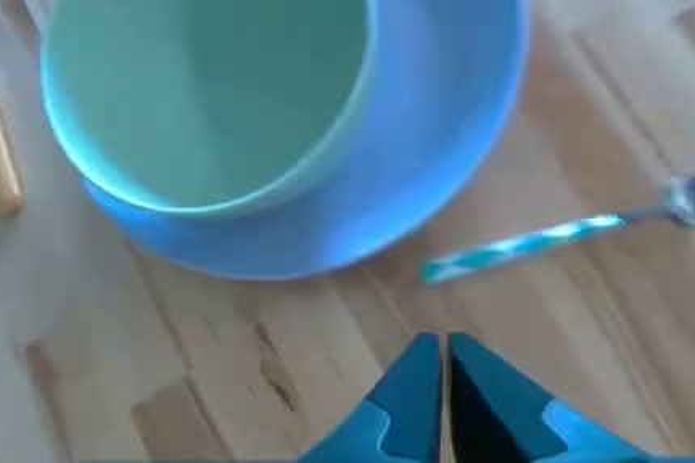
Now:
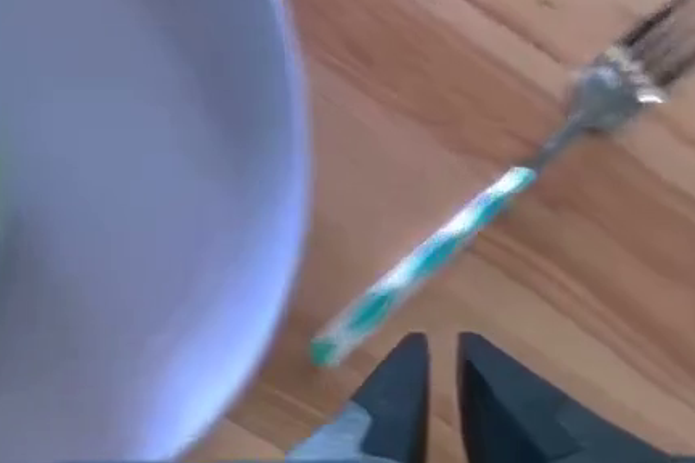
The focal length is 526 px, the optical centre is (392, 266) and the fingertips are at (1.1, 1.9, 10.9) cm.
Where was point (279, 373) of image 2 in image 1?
[391, 277]
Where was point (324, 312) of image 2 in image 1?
[443, 247]
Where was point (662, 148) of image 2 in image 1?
out of view
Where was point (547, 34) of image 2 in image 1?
[666, 145]
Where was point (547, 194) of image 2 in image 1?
[625, 242]
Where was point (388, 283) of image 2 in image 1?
[496, 246]
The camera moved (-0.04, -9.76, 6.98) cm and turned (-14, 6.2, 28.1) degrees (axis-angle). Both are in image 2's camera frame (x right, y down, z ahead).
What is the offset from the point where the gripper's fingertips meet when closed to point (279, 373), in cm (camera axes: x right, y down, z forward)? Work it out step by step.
In image 1: (391, 277)
Lens distortion: small
Corrected for the turn = (391, 277) rotated by (14, -6.2, -28.1) degrees = (309, 165)
Parallax in y = 165 - 373 = -208 px
Pixels from centre = 165 - 266 = -101 px
Depth = (focal length · move down - pixels from centre · move ahead) / parallax = (526 · (-9.76) - (-101) · 6.98) / (-208) = (-5133.76 - (-704.98)) / (-208) = -4428.78 / (-208) = 21.3 cm
Right of the camera = (x - centre x) · depth / focal length = (279 - 392) · 21.3 / 526 = -4.6 cm
Down from the camera = (y - centre y) · depth / focal length = (373 - 266) · 21.3 / 526 = 4.3 cm
From the fingertips = (right, down, depth) - fingertips = (-4.6, 4.3, 21.3) - (1.1, 1.9, 10.9) = (-5.7, 2.4, 10.4) cm
Between the fingers? no
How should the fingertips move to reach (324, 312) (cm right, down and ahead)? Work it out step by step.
In image 1: (443, 247)
Lens distortion: small
Corrected for the turn = (443, 247) rotated by (14, -6.2, -28.1) degrees = (341, 111)
Parallax in y = 111 - 312 = -201 px
Pixels from centre = 111 - 266 = -155 px
Depth = (focal length · move down - pixels from centre · move ahead) / parallax = (526 · (-9.76) - (-155) · 6.98) / (-201) = (-5133.76 - (-1081.9)) / (-201) = -4051.86 / (-201) = 20.2 cm
Right of the camera = (x - centre x) · depth / focal length = (324 - 392) · 20.2 / 526 = -2.6 cm
Down from the camera = (y - centre y) · depth / focal length = (312 - 266) · 20.2 / 526 = 1.8 cm
From the fingertips = (right, down, depth) - fingertips = (-2.6, 1.8, 20.2) - (1.1, 1.9, 10.9) = (-3.7, -0.1, 9.3) cm
Between the fingers? no
